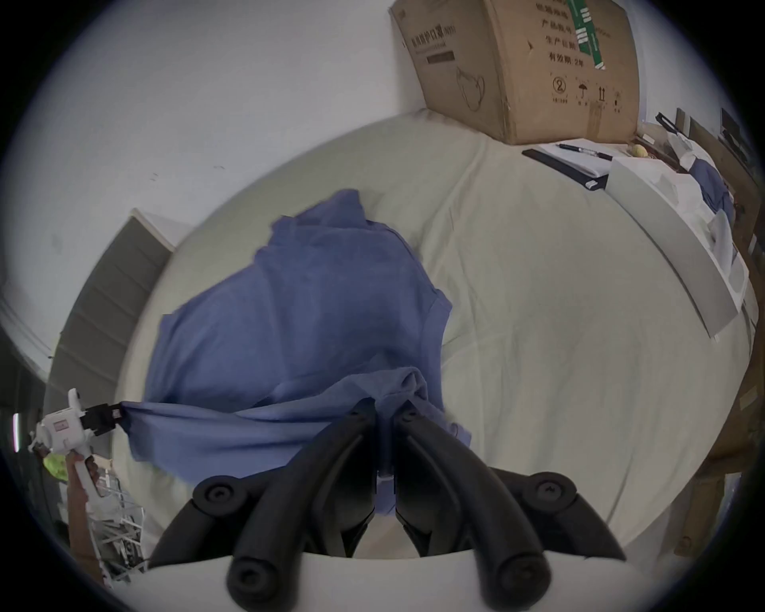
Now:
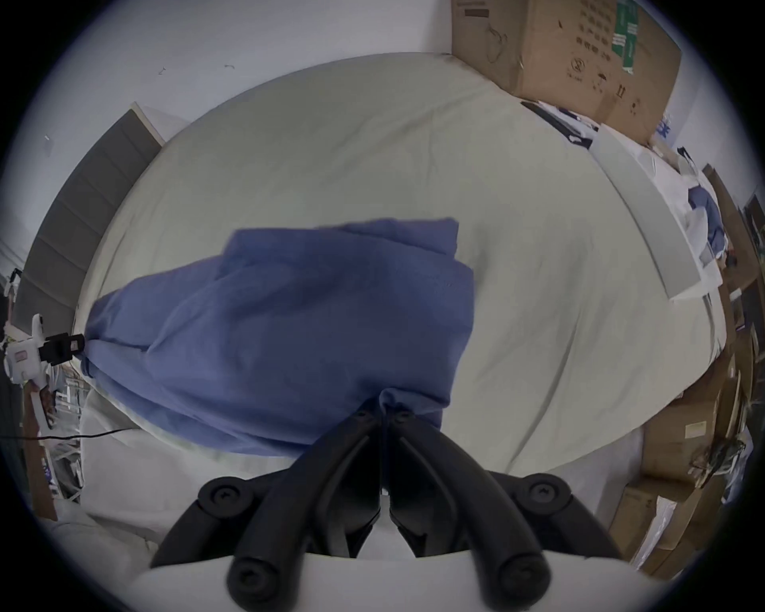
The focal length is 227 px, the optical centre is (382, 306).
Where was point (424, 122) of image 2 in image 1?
[446, 229]
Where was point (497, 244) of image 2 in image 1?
[564, 398]
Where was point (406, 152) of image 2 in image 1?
[443, 289]
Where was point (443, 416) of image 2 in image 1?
hidden
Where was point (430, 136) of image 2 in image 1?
[460, 252]
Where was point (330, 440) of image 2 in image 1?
on the gripper
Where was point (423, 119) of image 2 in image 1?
[444, 224]
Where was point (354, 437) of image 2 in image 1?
on the gripper
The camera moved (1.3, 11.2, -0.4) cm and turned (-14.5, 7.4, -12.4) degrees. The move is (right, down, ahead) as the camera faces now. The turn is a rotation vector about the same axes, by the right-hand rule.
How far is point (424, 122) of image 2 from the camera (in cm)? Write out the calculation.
Same point in image 1: (446, 229)
Lens distortion: too large to triangulate
Depth ≈ 23.8 cm
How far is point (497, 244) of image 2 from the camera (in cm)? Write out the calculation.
Same point in image 1: (564, 398)
Lens distortion: too large to triangulate
Depth ≈ 16.6 cm
